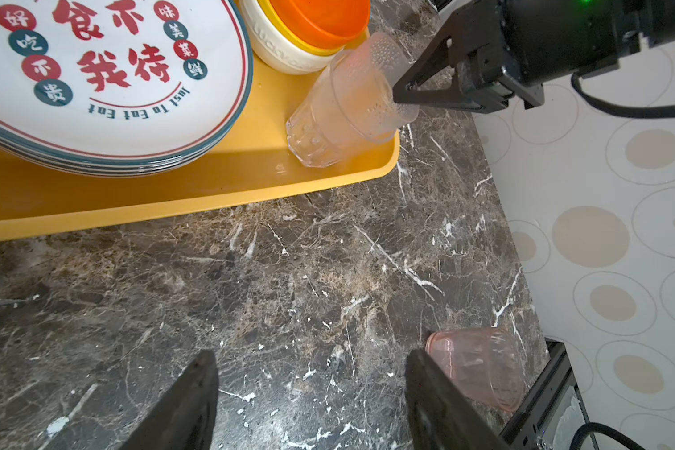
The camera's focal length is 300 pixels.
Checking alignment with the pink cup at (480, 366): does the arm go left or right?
Right.
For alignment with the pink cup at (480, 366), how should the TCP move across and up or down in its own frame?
Right 17.2 centimeters, then down 18.7 centimeters.
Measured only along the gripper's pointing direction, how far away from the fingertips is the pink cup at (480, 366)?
13.4 centimeters.
